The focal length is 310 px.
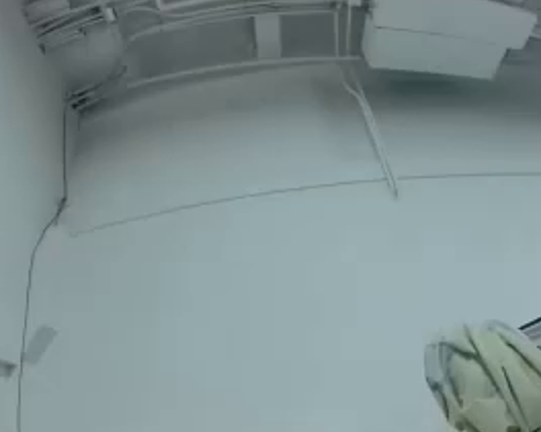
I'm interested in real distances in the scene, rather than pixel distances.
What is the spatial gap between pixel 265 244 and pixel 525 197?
1415 millimetres

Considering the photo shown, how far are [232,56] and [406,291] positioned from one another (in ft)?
5.848

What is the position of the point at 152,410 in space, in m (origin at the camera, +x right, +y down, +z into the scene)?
(-0.498, 0.696, 1.070)

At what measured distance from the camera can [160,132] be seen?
1.957 m

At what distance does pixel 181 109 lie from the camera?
2.049 metres

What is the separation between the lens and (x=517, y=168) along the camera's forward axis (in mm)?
1452

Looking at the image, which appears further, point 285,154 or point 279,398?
point 285,154

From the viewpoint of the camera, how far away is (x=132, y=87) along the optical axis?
2.021 metres

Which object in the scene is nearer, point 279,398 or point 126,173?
point 279,398

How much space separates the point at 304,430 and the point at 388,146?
1473mm

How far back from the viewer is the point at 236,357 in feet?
3.695

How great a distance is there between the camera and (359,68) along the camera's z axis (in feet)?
7.134

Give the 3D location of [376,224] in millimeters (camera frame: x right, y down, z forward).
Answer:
(470, 26, 1362)

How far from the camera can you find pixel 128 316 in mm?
1321

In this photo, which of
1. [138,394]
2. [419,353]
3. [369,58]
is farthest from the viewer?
[369,58]

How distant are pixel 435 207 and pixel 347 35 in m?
1.314

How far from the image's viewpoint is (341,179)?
1.553 meters
